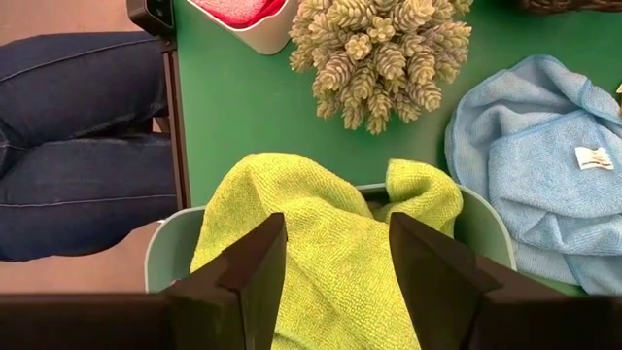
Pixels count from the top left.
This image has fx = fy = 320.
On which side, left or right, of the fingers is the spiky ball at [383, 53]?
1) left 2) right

2

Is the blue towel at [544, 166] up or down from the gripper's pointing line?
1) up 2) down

2

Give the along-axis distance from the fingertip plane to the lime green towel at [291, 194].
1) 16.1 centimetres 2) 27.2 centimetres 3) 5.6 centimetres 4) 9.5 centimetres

4

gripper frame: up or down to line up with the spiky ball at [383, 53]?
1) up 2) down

1

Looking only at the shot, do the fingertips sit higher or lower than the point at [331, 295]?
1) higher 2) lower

1

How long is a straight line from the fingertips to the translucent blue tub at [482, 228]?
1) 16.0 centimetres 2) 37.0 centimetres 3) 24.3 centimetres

1

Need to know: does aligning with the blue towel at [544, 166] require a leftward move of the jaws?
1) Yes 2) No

2

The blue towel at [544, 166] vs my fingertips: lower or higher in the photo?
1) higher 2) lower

1

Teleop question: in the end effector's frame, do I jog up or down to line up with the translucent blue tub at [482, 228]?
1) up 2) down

2

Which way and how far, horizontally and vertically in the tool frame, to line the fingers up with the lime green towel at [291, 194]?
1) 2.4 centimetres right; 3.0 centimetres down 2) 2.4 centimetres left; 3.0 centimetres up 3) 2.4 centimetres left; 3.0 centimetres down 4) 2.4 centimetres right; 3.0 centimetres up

3

